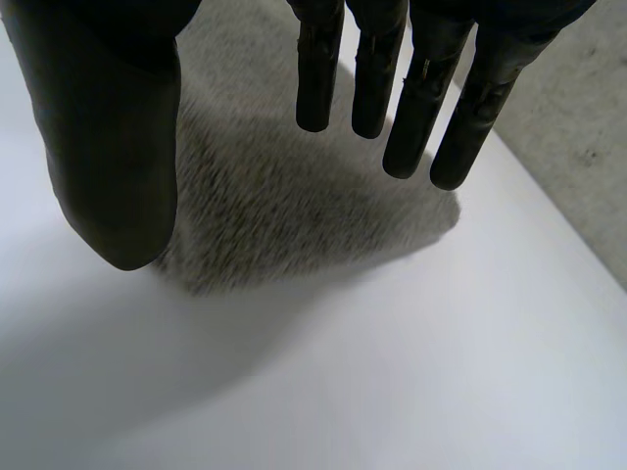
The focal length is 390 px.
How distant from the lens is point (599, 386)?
0.369m

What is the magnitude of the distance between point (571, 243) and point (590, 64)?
244 mm

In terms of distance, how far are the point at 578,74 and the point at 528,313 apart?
1.218 feet

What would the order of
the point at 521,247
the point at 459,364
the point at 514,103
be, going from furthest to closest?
the point at 514,103, the point at 521,247, the point at 459,364

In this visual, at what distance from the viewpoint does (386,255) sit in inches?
12.41

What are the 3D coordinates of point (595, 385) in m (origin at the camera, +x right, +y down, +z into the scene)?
(0.274, 0.148, 0.368)

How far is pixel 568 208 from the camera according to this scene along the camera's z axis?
1.843 feet

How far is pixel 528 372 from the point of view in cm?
33.2

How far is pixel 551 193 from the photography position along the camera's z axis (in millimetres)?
574

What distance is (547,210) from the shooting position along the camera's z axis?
542mm

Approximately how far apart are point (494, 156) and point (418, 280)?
0.317 meters

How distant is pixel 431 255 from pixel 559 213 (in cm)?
33.7

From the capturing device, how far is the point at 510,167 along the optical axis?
0.554 metres

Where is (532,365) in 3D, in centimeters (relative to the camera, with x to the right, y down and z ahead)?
(19.7, 11.9, 33.8)

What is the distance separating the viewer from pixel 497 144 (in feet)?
1.902

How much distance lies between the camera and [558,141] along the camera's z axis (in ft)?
1.828

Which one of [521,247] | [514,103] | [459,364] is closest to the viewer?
[459,364]

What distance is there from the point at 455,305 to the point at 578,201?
0.363 meters

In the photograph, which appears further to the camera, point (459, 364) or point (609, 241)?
point (609, 241)

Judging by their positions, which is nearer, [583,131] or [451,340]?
[451,340]

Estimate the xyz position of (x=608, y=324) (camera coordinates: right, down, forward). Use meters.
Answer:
(0.348, 0.108, 0.445)

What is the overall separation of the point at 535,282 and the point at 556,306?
0.110 feet

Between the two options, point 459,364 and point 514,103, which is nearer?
point 459,364
